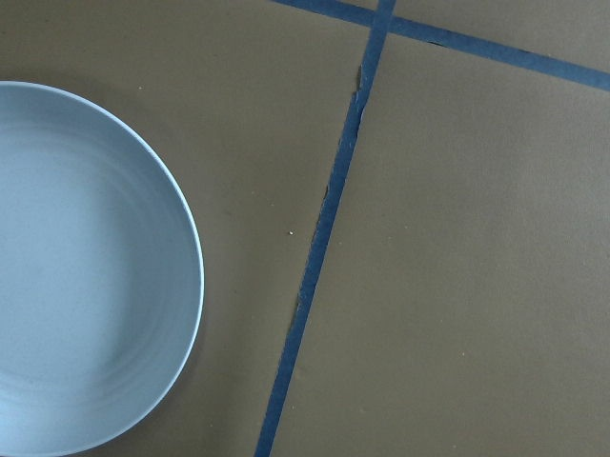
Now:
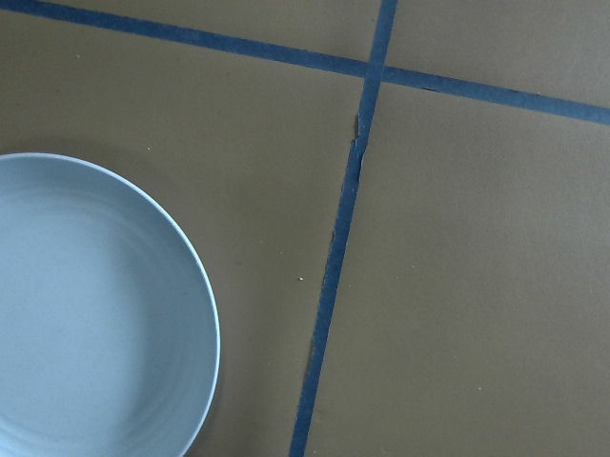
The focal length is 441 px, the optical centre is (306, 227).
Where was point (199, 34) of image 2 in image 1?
out of view
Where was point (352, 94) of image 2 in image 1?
[356, 44]
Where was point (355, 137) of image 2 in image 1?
[356, 89]
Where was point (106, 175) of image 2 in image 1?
[94, 110]
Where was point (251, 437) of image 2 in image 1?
[230, 390]
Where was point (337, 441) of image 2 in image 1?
[317, 398]
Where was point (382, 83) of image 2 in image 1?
[389, 34]
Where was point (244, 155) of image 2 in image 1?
[240, 101]
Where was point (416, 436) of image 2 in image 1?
[396, 398]
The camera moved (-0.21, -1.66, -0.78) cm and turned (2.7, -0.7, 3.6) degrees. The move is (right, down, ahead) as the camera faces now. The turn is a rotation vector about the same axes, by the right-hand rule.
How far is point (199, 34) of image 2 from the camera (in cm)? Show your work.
In image 1: out of view, so can't triangulate
Depth by eye ≈ 28.6 cm
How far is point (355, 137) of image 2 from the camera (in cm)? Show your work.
In image 1: (356, 89)
Lens distortion: small
Corrected for the turn = (356, 89) rotated by (-2.7, 0.7, -3.6) degrees = (353, 108)
Shift in y = 108 − 137 = -29 px
Pixels from centre = 108 − 227 = -119 px
Depth = (focal length × move down − pixels from centre × move ahead) ÷ shift = (441 × (-1.66) − (-119) × (-0.78)) ÷ (-29) = (-732.06 − 92.82) ÷ (-29) = -824.88 ÷ (-29) = 28.4 cm
